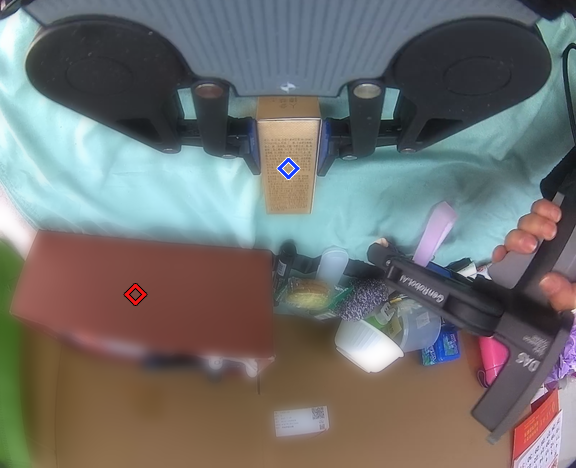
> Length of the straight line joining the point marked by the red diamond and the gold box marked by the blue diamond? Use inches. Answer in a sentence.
A string stretched from the point marked by the red diamond to the gold box marked by the blue diamond would measure 7.2in.
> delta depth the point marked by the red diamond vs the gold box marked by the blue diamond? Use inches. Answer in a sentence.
The depth of the point marked by the red diamond exceeds that of the gold box marked by the blue diamond by 3.2in.
